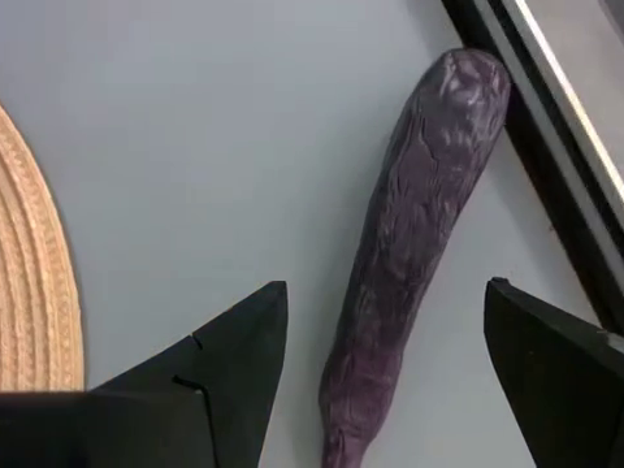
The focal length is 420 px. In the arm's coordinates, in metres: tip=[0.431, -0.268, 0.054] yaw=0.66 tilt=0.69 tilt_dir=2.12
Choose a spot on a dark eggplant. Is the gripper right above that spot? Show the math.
Dark eggplant: at (412, 234)
Going straight down, the gripper lands at: (378, 315)
Offset right in the image ≈ 0.010 m
Offset up in the image ≈ 0.026 m
Image right, in the arm's axes = (cos(yaw), sin(yaw)) = (cos(0.66), sin(0.66)) = (0.790, 0.613)
Image up, in the arm's axes = (-sin(yaw), cos(yaw)) = (-0.613, 0.790)
Move = offset right * image right + offset up * image up = 0.010 * (0.790, 0.613) + 0.026 * (-0.613, 0.790) = (-0.008, 0.027) m
New position = tip + move = (0.431, -0.268) + (-0.008, 0.027) = (0.423, -0.241) m
Distance to move = sqrt((-0.008)^2 + 0.027^2) = 0.028 m
Lined up (within 0.02 m)? 0.028 >= 0.02, so no
